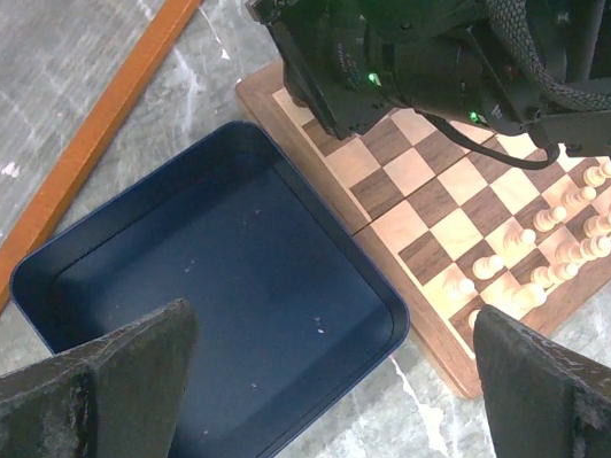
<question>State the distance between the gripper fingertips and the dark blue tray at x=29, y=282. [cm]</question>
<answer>24.9</answer>
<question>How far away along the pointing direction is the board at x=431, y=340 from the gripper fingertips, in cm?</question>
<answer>9.3</answer>
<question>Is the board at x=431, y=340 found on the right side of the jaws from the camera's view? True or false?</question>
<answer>true</answer>
